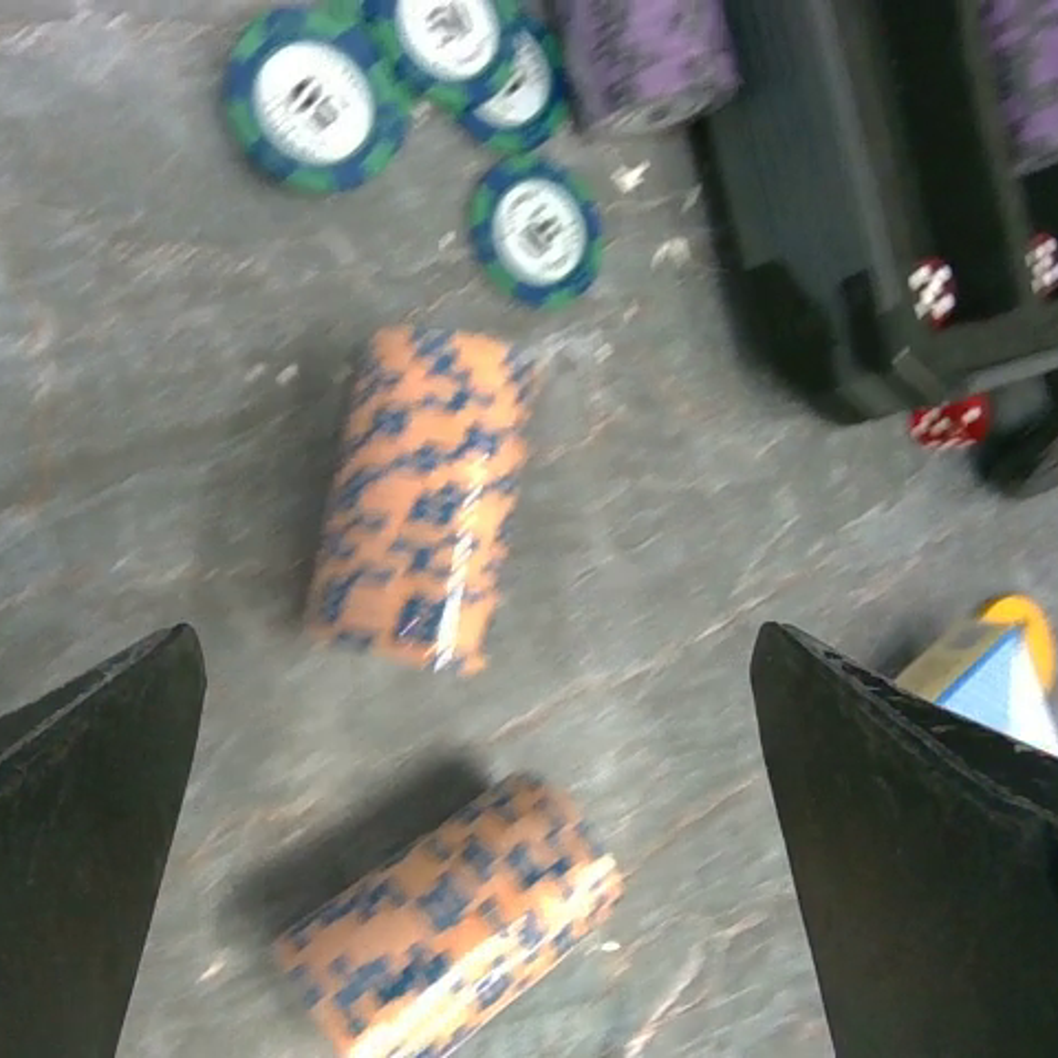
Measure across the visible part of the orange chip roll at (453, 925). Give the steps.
Actual size ≈ 3.7 cm
Edges: (403, 854), (507, 1002)
Apparent size = √((507 - 403)² + (1002 - 854)²) = 181 px
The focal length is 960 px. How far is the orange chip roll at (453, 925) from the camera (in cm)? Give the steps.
Distance from the camera = focal length · actual size / apparent size = 960 · 3.7 / 181 = 19.6 cm
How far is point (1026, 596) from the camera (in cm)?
35.2
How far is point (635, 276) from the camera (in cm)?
26.9
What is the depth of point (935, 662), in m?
0.299
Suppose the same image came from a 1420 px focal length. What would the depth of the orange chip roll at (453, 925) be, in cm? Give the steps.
Distance from the camera = focal length · actual size / apparent size = 1420 · 3.7 / 181 = 29.0 cm
